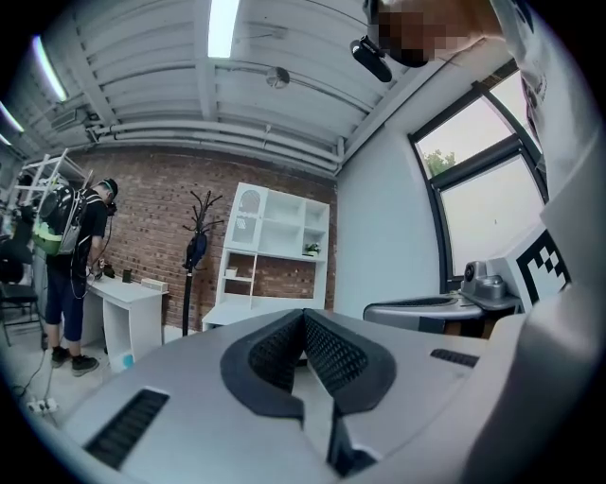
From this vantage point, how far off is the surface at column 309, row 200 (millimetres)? roughly 1571mm
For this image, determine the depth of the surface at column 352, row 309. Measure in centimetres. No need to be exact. roughly 145cm
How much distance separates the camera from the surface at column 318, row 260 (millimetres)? roughly 1459mm
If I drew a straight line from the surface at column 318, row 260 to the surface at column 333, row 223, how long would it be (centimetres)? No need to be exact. roughly 75cm
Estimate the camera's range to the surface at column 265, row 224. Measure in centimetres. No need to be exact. roughly 147cm
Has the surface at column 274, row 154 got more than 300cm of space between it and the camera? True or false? false
